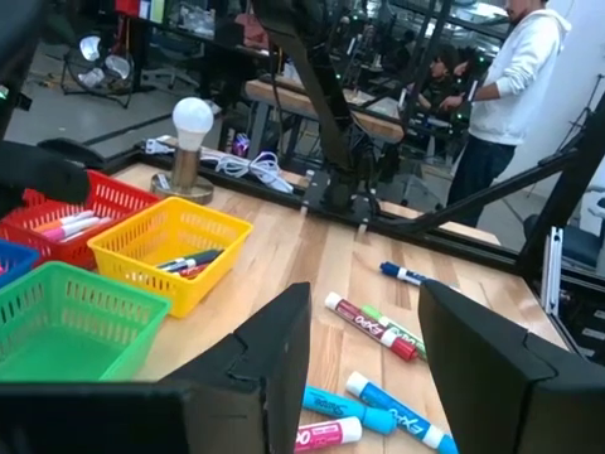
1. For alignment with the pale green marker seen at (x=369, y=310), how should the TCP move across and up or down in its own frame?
3.4cm to the right, 20.1cm down
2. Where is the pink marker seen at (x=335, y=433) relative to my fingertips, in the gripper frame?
0.7cm to the left, 20.4cm down, 15.1cm forward
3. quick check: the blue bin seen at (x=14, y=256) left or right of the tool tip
left
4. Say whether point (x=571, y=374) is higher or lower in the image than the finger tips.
lower
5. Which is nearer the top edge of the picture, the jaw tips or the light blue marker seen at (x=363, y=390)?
the jaw tips
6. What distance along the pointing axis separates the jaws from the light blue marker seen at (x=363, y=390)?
20.2cm
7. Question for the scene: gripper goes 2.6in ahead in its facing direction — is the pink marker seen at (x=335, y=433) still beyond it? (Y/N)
Y
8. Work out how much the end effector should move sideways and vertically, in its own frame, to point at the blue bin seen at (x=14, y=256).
28.2cm to the left, 8.3cm down
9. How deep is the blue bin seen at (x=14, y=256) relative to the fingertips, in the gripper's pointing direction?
21.9cm
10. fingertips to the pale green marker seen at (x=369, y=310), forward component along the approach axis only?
33.1cm
